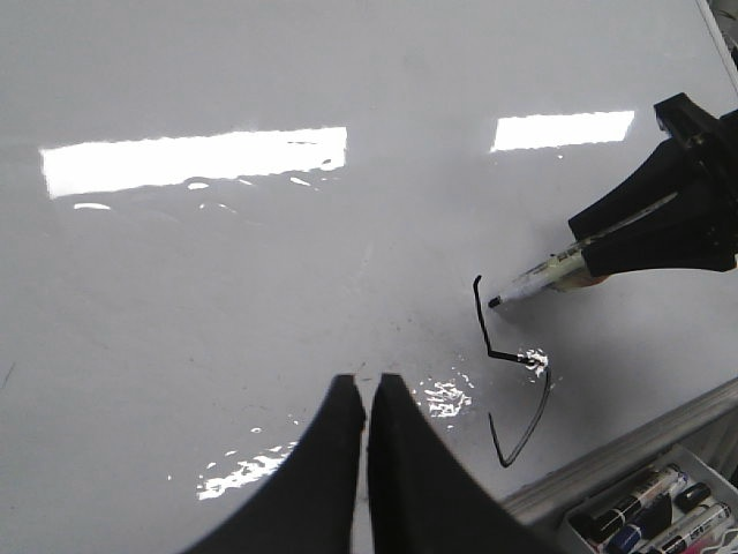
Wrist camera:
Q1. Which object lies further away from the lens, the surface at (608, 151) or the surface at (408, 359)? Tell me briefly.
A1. Farther: the surface at (608, 151)

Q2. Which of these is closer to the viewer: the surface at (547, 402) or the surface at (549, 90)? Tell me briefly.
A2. Going with the surface at (547, 402).

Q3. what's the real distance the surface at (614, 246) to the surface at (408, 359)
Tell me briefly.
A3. approx 0.127 meters

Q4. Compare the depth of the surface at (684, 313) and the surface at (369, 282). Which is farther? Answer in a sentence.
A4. My answer is the surface at (684, 313).

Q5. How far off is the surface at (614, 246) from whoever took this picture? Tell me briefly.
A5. Somewhere near 0.309 meters.

